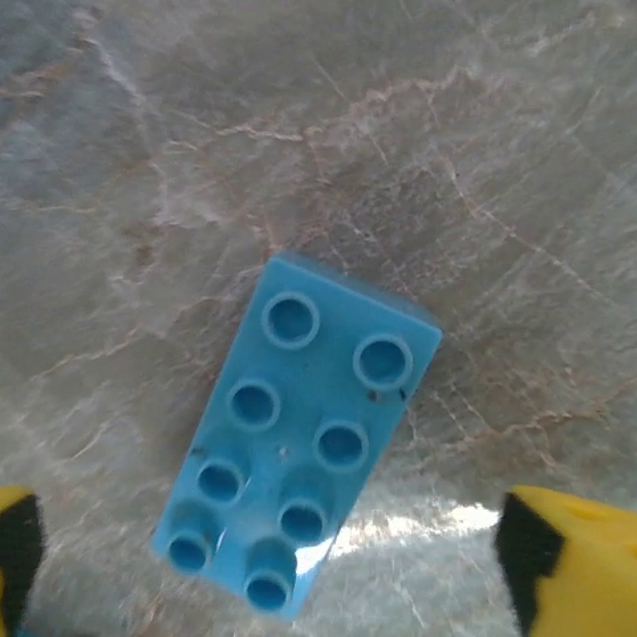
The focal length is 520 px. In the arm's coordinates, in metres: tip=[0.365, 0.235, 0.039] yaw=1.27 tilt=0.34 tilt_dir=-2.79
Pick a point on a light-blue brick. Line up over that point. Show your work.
Light-blue brick: pixel (295, 430)
Going straight down, the gripper lands at: (269, 507)
Offset right in the image ≈ 0.005 m
Offset up in the image ≈ 0.015 m
Image right, in the arm's axes = (cos(yaw), sin(yaw)) = (cos(1.27), sin(1.27)) = (0.296, 0.955)
Image up, in the arm's axes = (-sin(yaw), cos(yaw)) = (-0.955, 0.296)
Move = offset right · image right + offset up · image up = 0.005 · (0.296, 0.955) + 0.015 · (-0.955, 0.296) = (-0.013, 0.009) m
New position = tip + move = (0.365, 0.235) + (-0.013, 0.009) = (0.352, 0.244) m
Distance to move = √((-0.013)² + 0.009²) = 0.016 m
Lined up already (within 0.02 m)? 0.016 < 0.02, so yes
